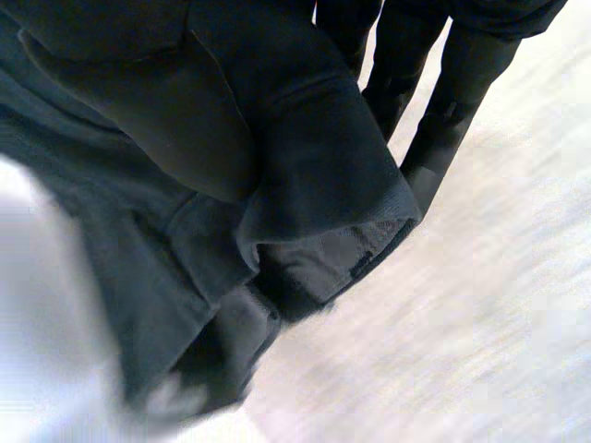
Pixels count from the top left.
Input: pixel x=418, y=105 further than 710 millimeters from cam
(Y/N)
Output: N
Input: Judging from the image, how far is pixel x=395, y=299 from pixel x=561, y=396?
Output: Approx. 247 millimeters
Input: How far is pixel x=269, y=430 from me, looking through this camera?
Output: Approx. 570 millimeters
